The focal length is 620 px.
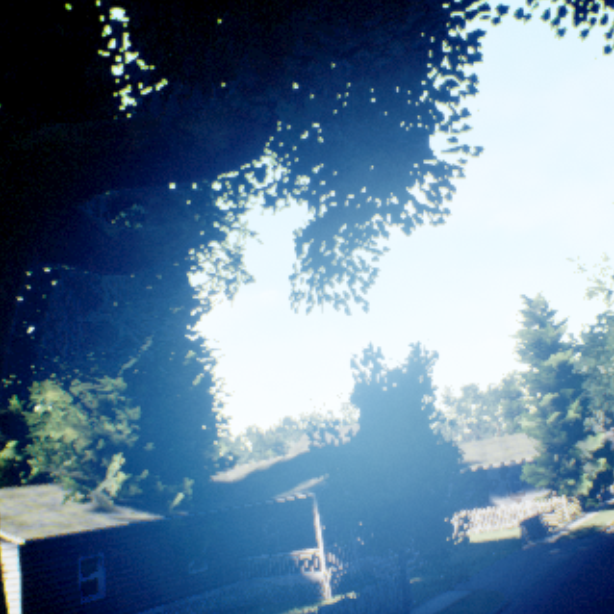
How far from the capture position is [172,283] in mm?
25349

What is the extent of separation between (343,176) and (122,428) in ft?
47.4

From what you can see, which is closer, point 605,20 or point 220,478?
point 605,20

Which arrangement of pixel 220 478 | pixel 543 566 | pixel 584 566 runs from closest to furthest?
1. pixel 584 566
2. pixel 543 566
3. pixel 220 478

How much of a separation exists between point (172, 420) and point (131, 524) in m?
6.55

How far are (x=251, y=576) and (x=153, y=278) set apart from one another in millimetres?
14884

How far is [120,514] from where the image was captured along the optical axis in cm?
2472

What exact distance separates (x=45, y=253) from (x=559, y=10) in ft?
43.5

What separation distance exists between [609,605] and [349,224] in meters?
14.1

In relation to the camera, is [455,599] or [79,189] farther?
[455,599]

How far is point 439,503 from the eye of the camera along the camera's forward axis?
15286 mm

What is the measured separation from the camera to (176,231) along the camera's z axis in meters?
18.4

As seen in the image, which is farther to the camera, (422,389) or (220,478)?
(220,478)

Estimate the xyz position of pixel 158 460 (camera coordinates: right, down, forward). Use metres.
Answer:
(-6.44, 6.94, 28.33)

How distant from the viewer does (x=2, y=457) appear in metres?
34.1

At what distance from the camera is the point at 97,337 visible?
2435 cm

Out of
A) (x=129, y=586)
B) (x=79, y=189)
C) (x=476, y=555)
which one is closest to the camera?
(x=79, y=189)

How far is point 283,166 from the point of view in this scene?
20.8 meters

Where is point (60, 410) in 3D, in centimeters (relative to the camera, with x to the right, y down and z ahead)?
(-1029, 452, 2778)

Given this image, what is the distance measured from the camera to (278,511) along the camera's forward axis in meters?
32.1

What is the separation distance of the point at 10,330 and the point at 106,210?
27.6ft

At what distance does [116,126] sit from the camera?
14033 millimetres

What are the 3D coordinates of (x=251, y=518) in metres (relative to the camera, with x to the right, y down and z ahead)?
(-2.62, 10.48, 30.46)
